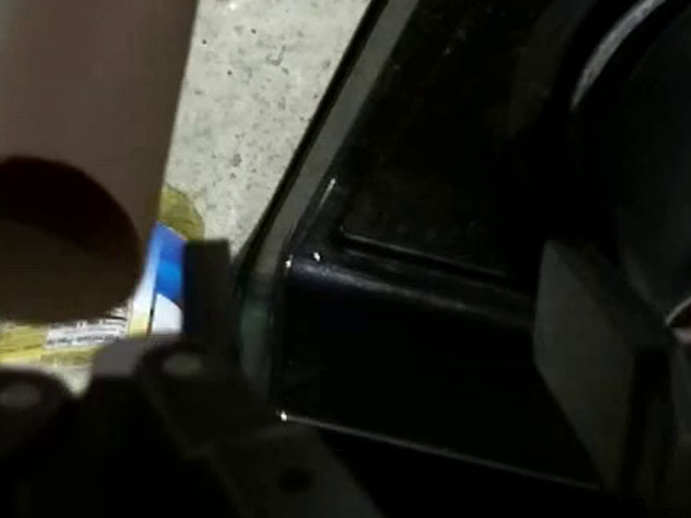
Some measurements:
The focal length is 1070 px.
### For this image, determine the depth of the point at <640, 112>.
42.6 centimeters

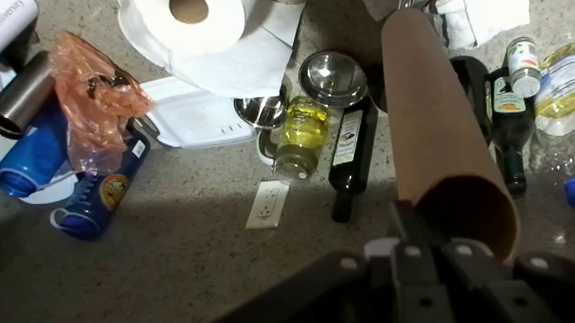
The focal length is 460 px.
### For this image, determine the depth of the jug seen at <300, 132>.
88.1 centimeters

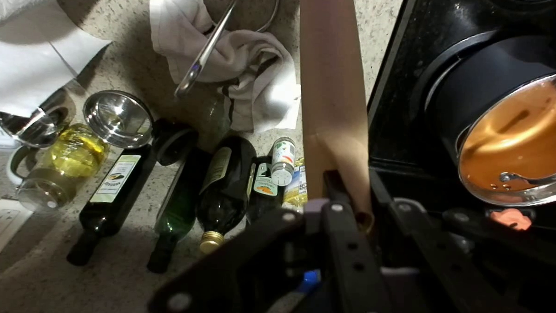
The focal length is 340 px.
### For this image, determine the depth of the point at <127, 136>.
70.0 centimeters

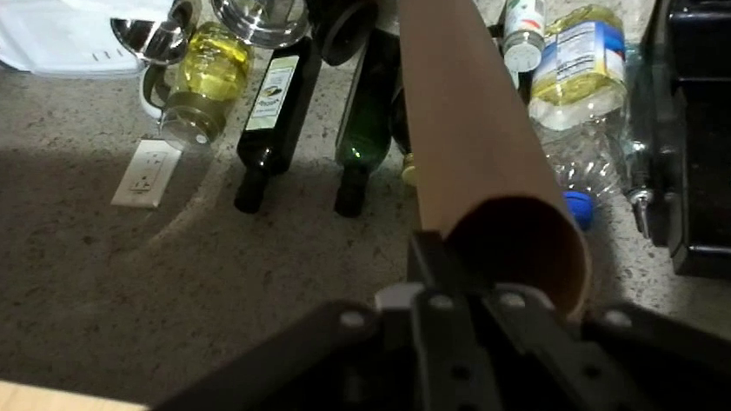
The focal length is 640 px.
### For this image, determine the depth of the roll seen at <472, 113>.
19.5 centimeters

